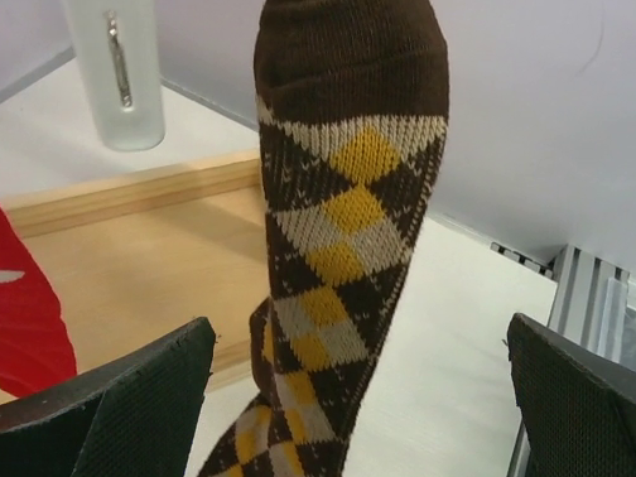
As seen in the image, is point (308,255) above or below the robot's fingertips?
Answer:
In the image, point (308,255) is above the robot's fingertips.
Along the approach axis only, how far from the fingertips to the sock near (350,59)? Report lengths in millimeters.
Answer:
The sock near (350,59): 24 mm.
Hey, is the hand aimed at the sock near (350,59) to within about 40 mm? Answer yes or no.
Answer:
No
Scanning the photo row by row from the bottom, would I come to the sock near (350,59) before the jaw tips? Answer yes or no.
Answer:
No.
